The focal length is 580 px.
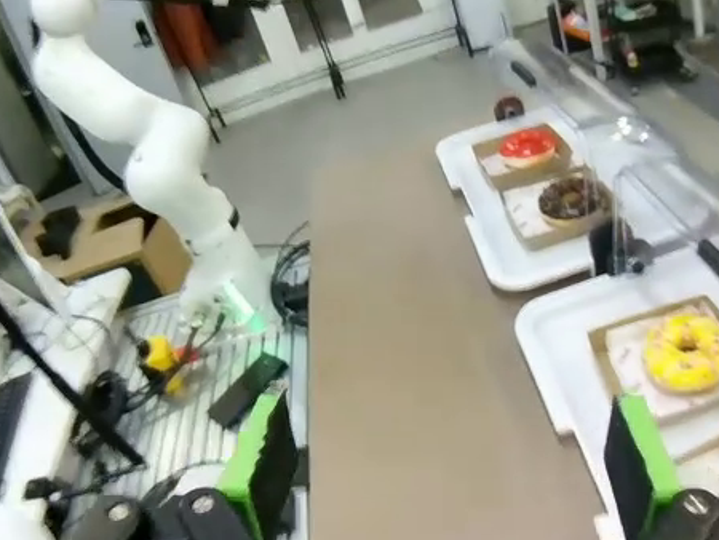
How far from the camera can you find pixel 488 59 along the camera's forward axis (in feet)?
12.186

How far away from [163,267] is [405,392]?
7.598ft

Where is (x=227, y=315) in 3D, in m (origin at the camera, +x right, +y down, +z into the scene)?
(-0.245, 0.085, 1.054)

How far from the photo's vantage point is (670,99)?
101.15 inches

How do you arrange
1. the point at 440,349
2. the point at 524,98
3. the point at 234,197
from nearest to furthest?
the point at 440,349
the point at 524,98
the point at 234,197

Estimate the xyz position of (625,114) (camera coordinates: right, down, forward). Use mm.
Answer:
(307, -180, 605)

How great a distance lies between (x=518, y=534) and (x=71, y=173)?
520.1 cm

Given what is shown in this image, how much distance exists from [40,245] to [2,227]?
2276 millimetres

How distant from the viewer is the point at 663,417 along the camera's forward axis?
0.472 metres

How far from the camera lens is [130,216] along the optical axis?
9.691 ft

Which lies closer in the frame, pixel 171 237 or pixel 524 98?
pixel 524 98

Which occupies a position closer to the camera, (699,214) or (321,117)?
(699,214)

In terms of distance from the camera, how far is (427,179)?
0.990 metres

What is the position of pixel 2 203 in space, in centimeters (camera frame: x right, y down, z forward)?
(-212.6, -36.0, 297.0)

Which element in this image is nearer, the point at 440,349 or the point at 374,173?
the point at 440,349

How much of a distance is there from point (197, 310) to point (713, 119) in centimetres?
246.4

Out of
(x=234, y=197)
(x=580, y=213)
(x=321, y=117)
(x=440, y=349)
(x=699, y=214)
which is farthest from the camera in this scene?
(x=321, y=117)

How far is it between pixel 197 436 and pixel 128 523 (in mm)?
864

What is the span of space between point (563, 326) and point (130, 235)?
96.48 inches

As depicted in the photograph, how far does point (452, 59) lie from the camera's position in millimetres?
3941

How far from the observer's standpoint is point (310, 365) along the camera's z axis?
0.728 metres

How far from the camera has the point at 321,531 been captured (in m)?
0.535

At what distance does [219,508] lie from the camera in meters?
0.097
